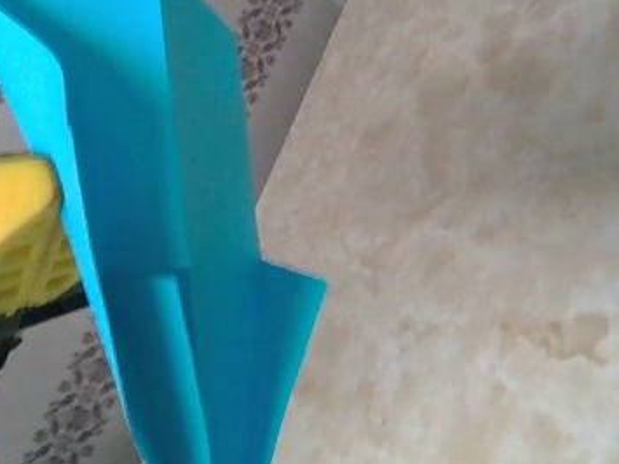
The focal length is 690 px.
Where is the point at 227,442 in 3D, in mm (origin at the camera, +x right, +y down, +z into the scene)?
(-22, 57, 192)

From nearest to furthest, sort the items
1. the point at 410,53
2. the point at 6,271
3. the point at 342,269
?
the point at 6,271 → the point at 342,269 → the point at 410,53

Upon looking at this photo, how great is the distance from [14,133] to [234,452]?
2.195ft

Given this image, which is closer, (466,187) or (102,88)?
(102,88)

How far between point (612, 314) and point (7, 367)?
65.1 cm

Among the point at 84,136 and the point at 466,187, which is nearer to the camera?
the point at 84,136

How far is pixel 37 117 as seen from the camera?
20.5 centimetres

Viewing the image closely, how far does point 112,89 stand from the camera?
19.1 centimetres

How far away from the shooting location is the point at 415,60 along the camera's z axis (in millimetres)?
656

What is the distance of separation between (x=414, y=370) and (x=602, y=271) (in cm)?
14.8

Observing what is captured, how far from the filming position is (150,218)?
18.8cm

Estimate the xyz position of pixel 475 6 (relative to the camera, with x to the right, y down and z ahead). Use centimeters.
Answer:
(15.1, -20.5, 60.8)

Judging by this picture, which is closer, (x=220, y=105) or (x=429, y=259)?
(x=220, y=105)

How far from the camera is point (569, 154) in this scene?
0.430 metres

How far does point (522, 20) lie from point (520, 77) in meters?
0.063

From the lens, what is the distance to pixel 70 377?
803 millimetres

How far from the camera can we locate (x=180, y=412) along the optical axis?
18.7 cm

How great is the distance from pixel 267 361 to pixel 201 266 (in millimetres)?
38

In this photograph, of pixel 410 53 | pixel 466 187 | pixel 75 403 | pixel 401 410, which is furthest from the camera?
pixel 75 403

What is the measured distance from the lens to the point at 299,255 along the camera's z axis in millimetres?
683

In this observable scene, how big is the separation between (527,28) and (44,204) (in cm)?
43.0

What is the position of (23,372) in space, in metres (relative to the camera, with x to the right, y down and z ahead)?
(-0.318, 0.155, 0.779)

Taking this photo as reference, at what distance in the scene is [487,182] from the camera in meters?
0.487
